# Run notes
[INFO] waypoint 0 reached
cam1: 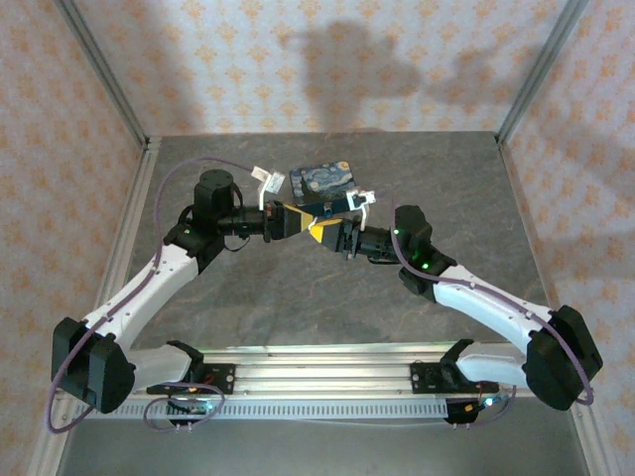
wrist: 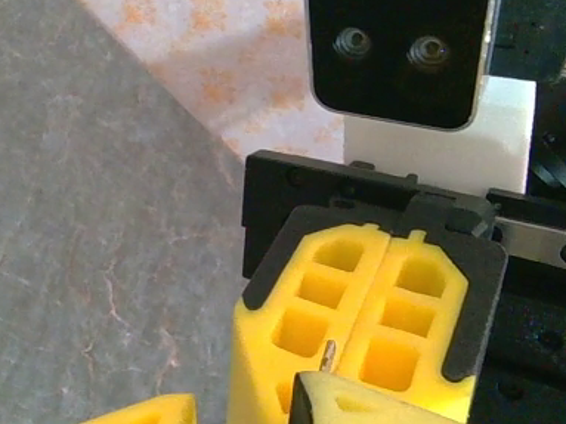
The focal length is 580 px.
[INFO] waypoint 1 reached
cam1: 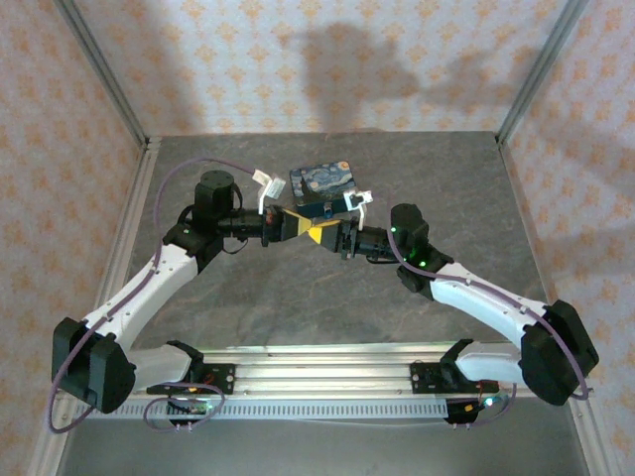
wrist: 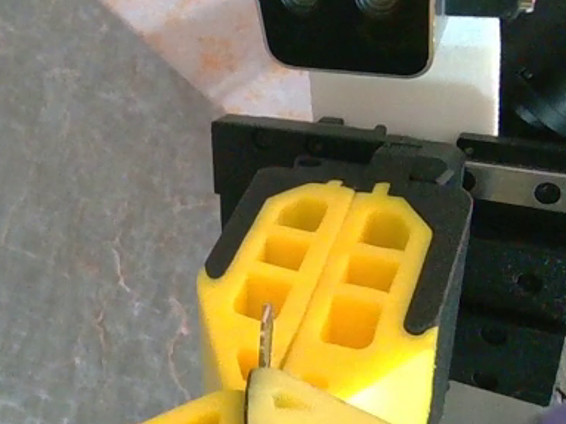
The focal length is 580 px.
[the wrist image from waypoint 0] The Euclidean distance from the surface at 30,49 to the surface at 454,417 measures 58.4 cm.
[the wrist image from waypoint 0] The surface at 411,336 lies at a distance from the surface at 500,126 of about 6.7 cm.
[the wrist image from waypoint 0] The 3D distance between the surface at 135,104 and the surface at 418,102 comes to 56.0 cm.
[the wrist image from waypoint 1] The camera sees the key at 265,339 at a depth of 10.5 cm.
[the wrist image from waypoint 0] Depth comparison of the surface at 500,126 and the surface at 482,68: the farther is the surface at 500,126.
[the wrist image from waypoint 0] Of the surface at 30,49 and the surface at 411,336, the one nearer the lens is the surface at 411,336.
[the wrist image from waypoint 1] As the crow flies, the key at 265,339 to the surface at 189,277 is 42.9 cm.
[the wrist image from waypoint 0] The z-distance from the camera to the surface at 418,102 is 14.4 cm.
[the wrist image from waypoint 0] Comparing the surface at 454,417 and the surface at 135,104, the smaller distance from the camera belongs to the surface at 454,417.
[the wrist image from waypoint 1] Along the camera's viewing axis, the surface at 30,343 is 37.8 cm out.
